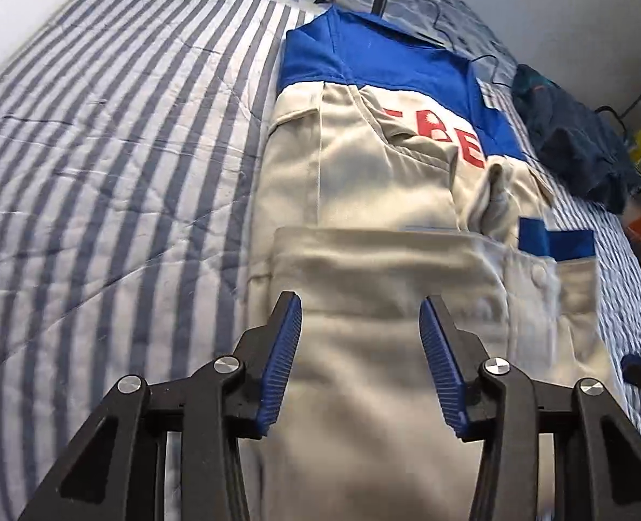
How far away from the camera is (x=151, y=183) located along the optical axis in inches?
7.66

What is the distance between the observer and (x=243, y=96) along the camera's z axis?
0.855 feet

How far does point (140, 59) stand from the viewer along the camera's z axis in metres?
0.237

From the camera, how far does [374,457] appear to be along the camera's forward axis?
0.128m

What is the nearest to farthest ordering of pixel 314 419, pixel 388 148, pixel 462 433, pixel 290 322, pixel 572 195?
pixel 462 433 → pixel 290 322 → pixel 314 419 → pixel 388 148 → pixel 572 195

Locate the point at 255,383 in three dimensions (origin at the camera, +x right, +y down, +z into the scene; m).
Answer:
(-0.017, 0.031, 0.079)

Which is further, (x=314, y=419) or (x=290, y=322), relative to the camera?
(x=314, y=419)

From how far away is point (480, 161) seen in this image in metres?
0.298

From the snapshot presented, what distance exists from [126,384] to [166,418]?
13mm

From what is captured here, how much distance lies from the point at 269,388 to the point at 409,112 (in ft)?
0.991

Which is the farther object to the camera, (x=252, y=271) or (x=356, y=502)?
(x=252, y=271)

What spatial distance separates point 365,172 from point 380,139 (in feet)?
0.136

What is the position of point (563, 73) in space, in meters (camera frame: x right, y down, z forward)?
(1.377, -1.036, 1.302)

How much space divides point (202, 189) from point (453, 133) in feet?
0.828

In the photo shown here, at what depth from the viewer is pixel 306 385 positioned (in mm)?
141

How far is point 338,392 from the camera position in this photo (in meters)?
0.139

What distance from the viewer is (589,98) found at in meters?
1.391

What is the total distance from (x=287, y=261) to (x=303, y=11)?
41.2 cm

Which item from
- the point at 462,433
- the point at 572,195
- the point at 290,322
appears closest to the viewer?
the point at 462,433

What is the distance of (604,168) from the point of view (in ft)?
1.259

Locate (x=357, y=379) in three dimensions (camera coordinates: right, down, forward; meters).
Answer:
(0.015, 0.054, 0.142)

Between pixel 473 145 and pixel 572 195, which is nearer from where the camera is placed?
pixel 473 145

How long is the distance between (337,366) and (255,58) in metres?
0.301
